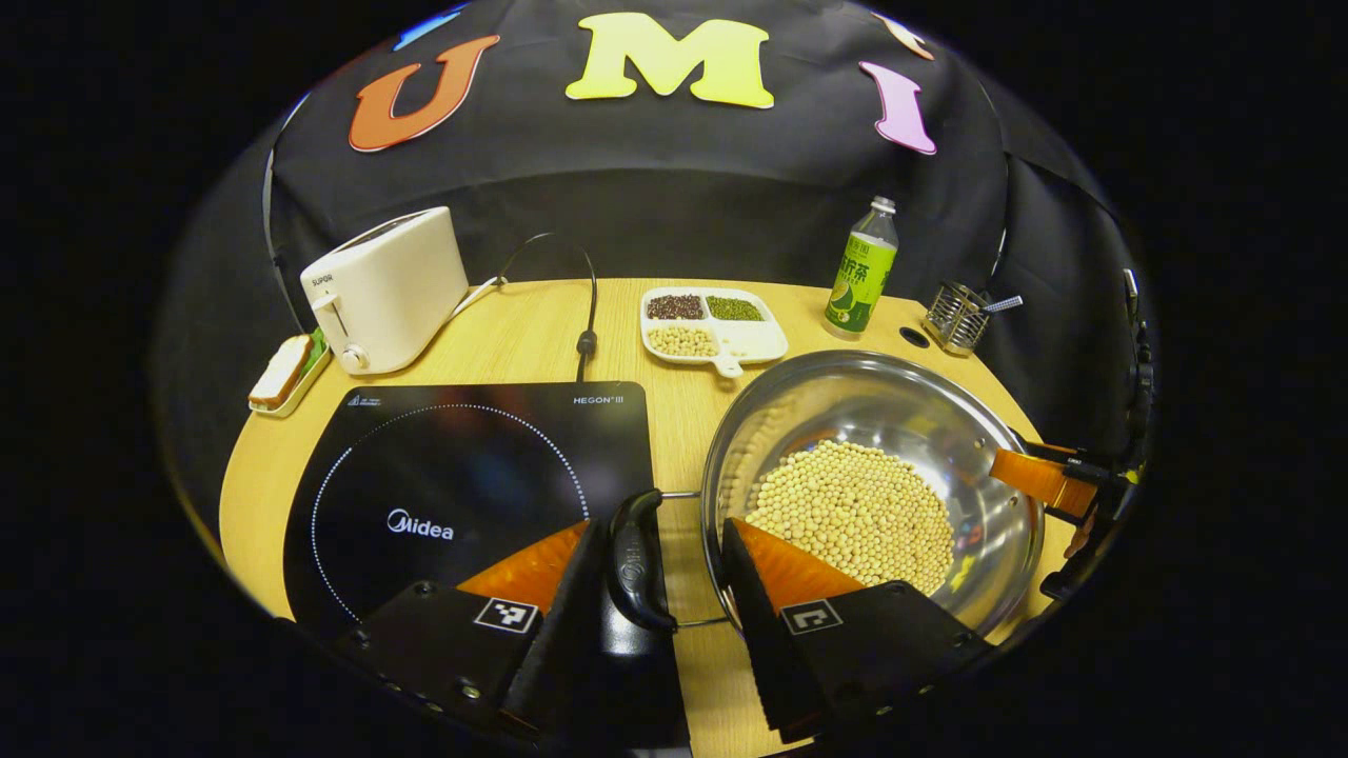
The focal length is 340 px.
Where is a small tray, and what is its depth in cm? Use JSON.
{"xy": [751, 340], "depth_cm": 33.2}
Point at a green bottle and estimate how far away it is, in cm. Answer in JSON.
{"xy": [872, 240], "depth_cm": 29.0}
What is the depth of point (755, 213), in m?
0.506
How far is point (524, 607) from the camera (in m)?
0.068
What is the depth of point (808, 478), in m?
0.207
